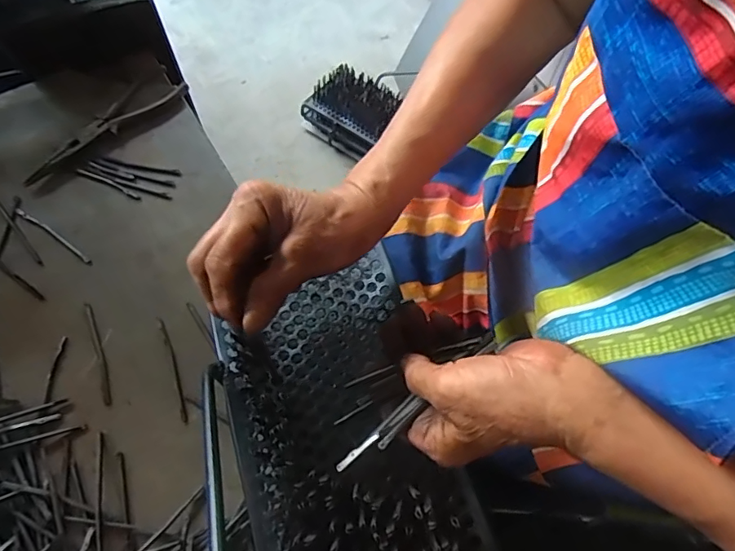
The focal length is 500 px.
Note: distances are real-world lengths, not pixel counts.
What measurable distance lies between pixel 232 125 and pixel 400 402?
3.492 feet

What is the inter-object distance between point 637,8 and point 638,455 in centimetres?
19.1

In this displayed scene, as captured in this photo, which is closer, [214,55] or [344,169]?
[344,169]

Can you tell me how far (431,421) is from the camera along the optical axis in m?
0.299

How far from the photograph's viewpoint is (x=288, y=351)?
377 mm

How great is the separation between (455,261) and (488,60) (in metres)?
0.175

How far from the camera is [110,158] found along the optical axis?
0.530 metres

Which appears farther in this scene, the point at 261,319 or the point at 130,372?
the point at 130,372

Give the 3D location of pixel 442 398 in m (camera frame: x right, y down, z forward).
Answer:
(0.041, 0.067, 0.275)

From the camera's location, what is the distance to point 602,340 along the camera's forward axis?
266mm

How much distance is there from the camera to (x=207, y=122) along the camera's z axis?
1.236 m

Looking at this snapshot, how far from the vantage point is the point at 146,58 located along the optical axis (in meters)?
0.599

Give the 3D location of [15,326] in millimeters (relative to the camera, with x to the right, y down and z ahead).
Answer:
(-323, 47, 457)

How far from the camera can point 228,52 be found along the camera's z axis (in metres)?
1.353

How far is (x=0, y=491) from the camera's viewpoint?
1.281ft

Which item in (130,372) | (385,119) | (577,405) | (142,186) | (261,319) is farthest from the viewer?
(385,119)

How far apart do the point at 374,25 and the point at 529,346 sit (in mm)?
1281

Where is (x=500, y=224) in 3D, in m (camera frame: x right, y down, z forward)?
(0.106, -0.041, 0.402)

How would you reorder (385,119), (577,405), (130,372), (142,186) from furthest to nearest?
(385,119), (142,186), (130,372), (577,405)

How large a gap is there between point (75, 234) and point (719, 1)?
20.67 inches

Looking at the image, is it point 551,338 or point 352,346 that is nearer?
point 551,338

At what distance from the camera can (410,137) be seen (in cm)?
32.8

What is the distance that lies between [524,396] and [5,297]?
47.1cm
